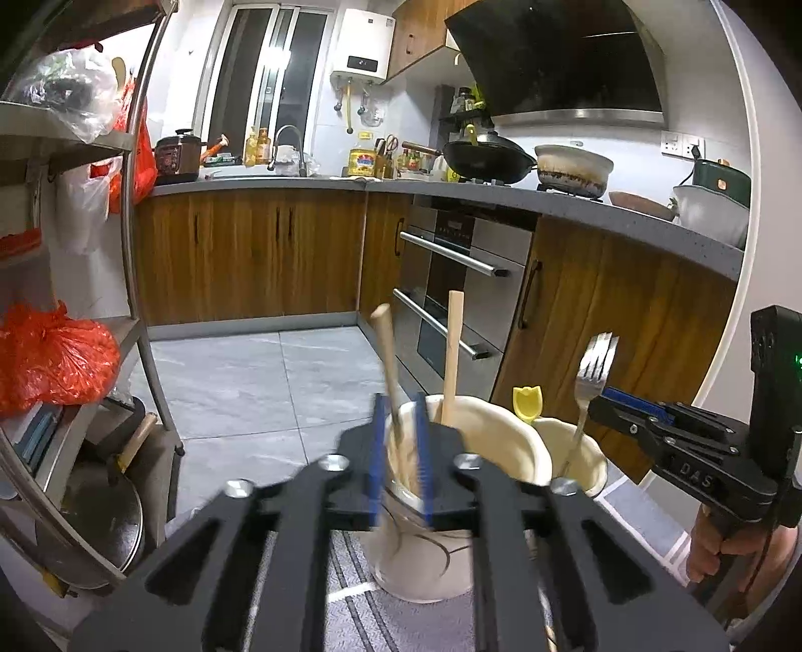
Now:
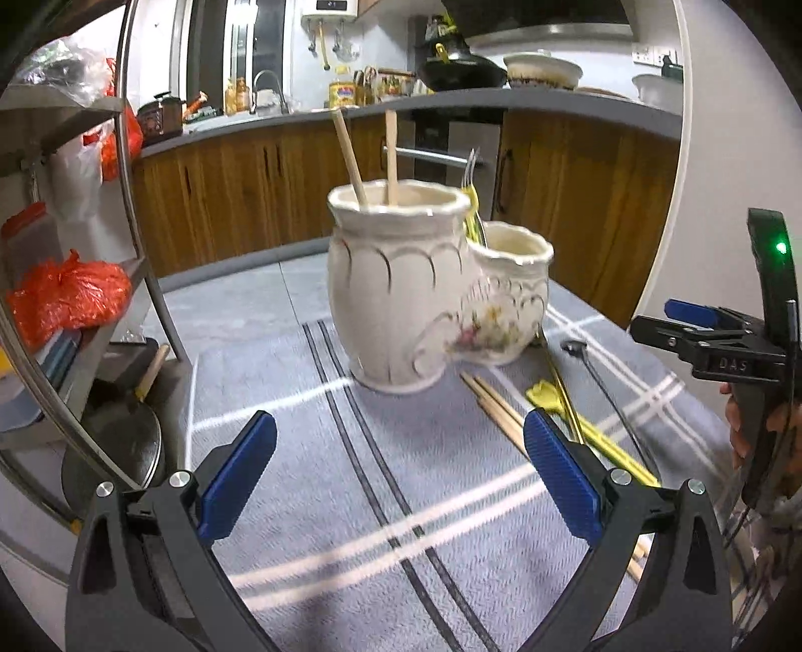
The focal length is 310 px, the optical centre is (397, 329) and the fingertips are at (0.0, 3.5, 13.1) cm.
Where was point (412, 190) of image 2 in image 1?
[472, 411]
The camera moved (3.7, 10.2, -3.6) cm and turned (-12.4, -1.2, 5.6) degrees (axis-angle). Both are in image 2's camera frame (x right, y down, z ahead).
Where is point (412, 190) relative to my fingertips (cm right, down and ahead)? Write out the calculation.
In image 1: (472, 411)
Lens distortion: too large to triangulate
Estimated depth ≈ 19.8 cm
Right of the camera ≈ 1.0 cm
Down from the camera ≈ -9.6 cm
From the fingertips = (right, down, depth) - fingertips = (1.0, -9.6, 19.8) - (0.0, 3.5, 13.1) = (1.0, -13.1, 6.7) cm
Is that point where the fingertips would close? no
